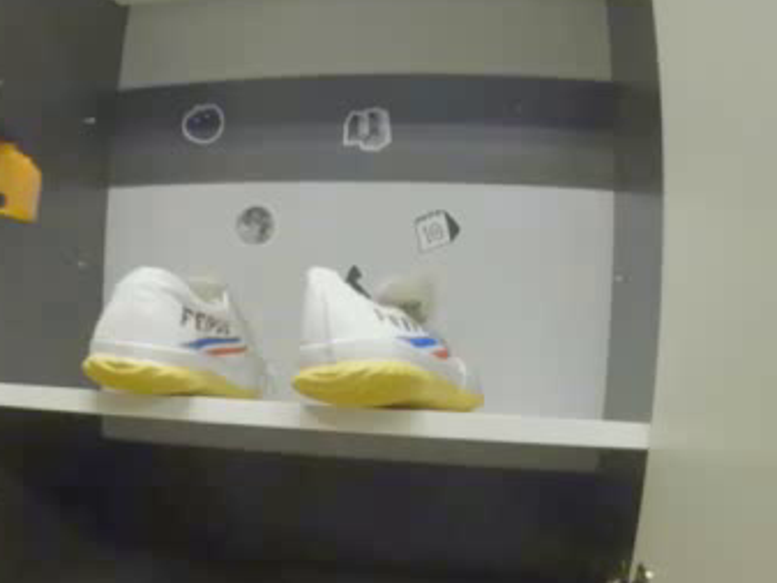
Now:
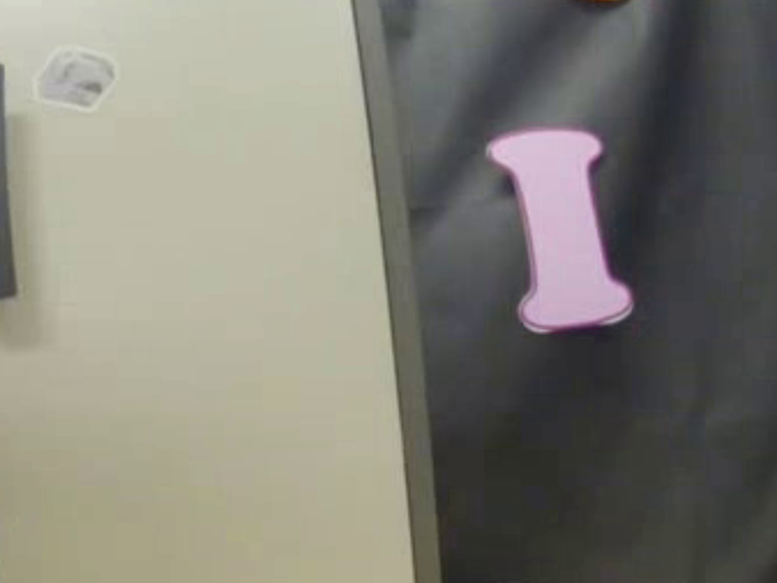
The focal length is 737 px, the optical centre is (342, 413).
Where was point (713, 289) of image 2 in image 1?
out of view
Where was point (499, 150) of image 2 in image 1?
hidden
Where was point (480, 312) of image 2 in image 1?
hidden
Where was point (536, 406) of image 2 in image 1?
hidden
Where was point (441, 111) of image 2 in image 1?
hidden
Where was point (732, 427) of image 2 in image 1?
out of view
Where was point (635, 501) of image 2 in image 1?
out of view
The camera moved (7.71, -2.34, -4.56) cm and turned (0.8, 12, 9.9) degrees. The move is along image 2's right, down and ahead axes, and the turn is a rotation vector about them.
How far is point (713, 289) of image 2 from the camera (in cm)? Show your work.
In image 1: out of view, so can't triangulate
Depth ≈ 94.4 cm
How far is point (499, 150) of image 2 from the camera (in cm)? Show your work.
In image 1: hidden, so can't triangulate
Depth ≈ 92.5 cm
